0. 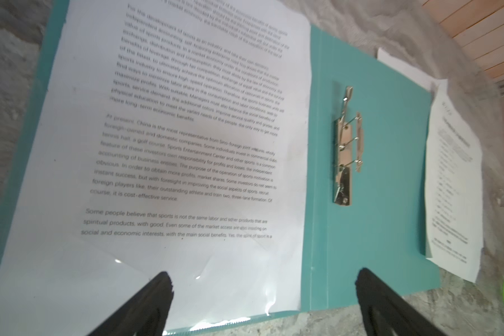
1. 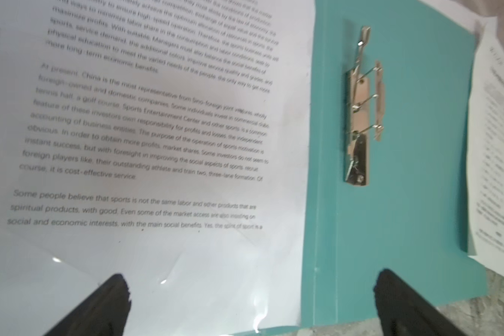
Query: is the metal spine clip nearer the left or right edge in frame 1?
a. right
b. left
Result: a.
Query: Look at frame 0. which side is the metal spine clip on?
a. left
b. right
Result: b.
